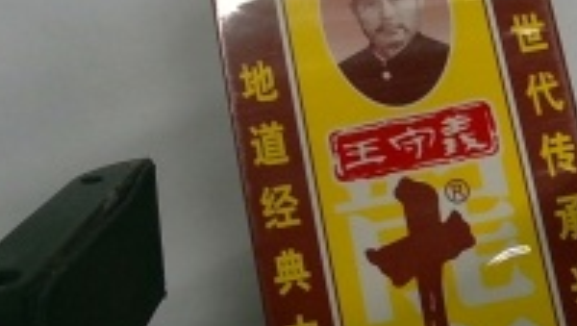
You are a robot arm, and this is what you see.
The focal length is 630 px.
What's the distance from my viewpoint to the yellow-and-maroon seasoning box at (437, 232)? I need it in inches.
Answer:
4.1 inches
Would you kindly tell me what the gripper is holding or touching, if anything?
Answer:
Nothing, as far as visible
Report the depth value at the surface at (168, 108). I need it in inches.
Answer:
5.4 inches
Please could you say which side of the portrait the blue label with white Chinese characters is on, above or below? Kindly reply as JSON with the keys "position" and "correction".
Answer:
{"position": "below", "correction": "The label with white characters is red, not blue."}
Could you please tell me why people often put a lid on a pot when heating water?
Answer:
A lid keeps the heat in, so the water boils sooner.
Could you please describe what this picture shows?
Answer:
A shiny yellow-and-maroon package with Chinese writing and a portrait of a man stands against a plain grey background, with a dark gripper finger at the left edge.
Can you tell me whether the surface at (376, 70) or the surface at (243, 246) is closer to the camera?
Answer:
the surface at (376, 70)
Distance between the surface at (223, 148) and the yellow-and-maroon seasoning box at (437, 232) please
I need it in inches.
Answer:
2.1 inches
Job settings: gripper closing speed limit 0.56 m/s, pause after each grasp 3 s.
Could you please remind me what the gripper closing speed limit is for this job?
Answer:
The gripper closing speed limit is 0.56 m/s.
